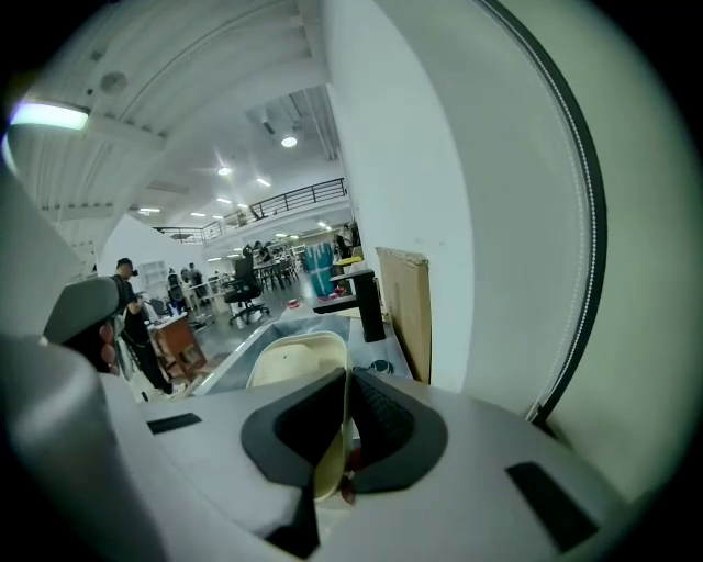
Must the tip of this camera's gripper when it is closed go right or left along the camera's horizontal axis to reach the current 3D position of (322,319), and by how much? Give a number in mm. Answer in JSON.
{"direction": "left", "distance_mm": 110}

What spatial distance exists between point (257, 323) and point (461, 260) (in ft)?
9.168

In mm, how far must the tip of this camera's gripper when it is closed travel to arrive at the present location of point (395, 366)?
253

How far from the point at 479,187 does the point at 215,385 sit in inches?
23.44

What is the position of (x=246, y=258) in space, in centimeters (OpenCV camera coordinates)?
(-171.6, -38.0, 240.4)

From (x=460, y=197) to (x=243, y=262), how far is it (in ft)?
9.770

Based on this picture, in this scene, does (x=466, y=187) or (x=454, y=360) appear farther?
(x=454, y=360)

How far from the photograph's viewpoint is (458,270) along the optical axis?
0.137 meters

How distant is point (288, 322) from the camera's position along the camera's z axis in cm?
64.7

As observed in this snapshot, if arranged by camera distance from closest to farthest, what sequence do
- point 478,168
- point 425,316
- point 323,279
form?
point 478,168 → point 425,316 → point 323,279

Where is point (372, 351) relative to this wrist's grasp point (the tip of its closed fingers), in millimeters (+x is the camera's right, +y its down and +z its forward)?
(55, 111, 262)

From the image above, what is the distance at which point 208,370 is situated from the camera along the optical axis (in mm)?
1402

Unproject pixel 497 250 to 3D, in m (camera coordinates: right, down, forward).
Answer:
(0.111, -0.024, 0.102)

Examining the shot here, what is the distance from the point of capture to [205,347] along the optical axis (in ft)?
6.029

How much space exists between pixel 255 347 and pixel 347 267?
209.4cm

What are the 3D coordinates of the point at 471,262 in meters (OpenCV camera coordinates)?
(0.094, -0.015, 0.114)

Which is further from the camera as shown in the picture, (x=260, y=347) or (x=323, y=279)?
(x=323, y=279)

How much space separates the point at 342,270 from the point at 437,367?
2391 millimetres

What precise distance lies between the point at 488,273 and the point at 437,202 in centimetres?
8.5

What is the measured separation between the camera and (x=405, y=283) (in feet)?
1.014

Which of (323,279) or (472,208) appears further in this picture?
(323,279)

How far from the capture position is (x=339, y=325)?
62.4cm

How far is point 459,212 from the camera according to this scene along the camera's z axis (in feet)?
0.374

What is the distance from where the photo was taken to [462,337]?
0.144 metres

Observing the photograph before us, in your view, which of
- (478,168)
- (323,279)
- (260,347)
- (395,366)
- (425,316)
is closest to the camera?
(478,168)

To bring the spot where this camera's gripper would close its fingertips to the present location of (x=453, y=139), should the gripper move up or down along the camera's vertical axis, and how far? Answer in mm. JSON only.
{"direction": "up", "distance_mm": 158}

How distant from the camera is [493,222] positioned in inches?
3.82
